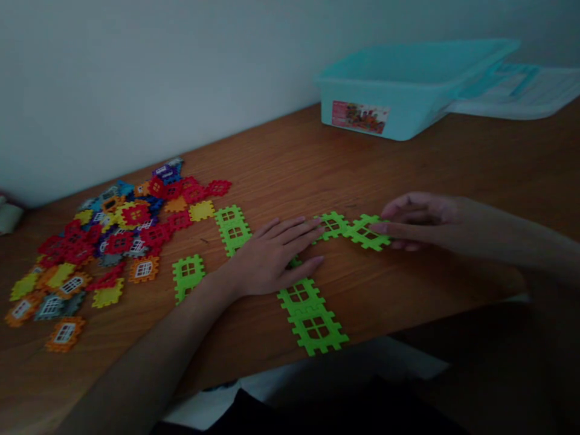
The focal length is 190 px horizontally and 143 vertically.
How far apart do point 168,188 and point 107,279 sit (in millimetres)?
259

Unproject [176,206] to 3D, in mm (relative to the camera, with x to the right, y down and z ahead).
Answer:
(-238, -30, 354)

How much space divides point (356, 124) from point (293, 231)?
1.089 ft

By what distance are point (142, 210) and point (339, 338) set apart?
1.365 feet

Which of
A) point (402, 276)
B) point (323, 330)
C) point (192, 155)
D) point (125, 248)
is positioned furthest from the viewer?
point (192, 155)

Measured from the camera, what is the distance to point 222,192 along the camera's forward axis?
1.216 feet

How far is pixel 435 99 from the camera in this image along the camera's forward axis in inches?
12.28

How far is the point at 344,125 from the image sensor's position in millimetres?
428

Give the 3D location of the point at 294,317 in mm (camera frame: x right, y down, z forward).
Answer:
(3, 156, 235)

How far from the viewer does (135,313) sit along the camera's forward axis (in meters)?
0.248

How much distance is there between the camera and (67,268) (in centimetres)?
28.0

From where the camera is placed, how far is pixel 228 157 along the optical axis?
0.447 metres

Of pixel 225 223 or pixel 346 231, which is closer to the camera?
pixel 346 231

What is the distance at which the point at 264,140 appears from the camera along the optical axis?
18.42 inches

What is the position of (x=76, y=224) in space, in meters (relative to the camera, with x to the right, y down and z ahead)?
(-0.488, 0.024, 0.340)

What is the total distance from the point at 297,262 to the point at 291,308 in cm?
7.1

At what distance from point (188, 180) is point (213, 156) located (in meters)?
0.127

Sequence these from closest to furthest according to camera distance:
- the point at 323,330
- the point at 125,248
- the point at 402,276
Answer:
the point at 323,330 → the point at 402,276 → the point at 125,248

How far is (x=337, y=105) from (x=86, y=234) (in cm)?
63.6

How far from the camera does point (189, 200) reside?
35.9 centimetres

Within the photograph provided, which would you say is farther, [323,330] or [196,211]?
[196,211]

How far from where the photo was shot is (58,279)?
27.0cm

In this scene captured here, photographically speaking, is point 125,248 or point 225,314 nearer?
point 225,314
